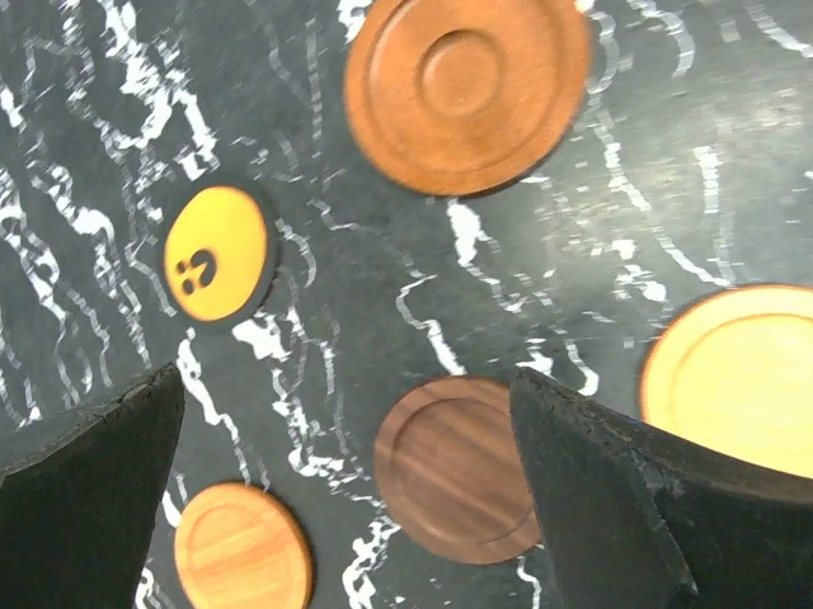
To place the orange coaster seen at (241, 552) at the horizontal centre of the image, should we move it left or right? Right.
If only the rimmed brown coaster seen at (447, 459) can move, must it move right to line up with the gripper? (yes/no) No.
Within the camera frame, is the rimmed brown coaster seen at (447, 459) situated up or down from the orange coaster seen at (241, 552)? Up.
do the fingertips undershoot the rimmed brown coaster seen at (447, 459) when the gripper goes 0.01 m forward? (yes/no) Yes.
